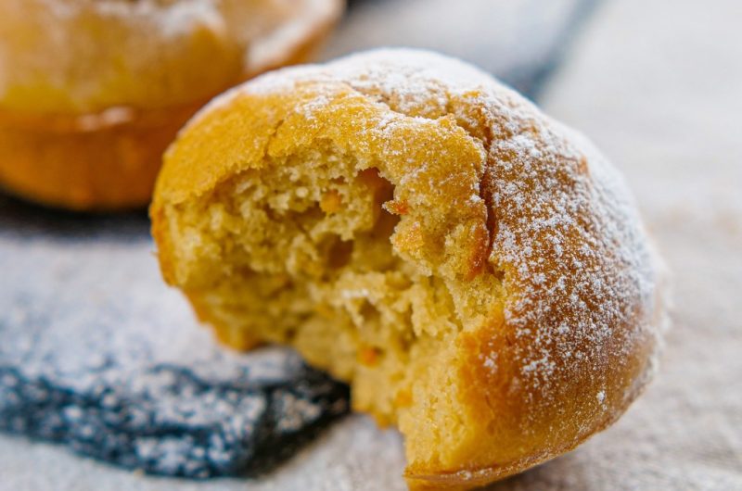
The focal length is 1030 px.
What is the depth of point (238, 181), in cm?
13.4
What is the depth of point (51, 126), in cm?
17.2
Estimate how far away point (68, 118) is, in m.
0.171
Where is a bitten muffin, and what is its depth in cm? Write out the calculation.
Location: (417, 253)
Opposite edges: (184, 131), (647, 379)
Apparent size = √((647 − 184)² + (379 − 131)²) = 525 px
Actual size ≈ 6.6 cm
Distance from the camera = focal length × actual size ÷ apparent size = 1030 × 6.6 ÷ 525 = 12.9 cm
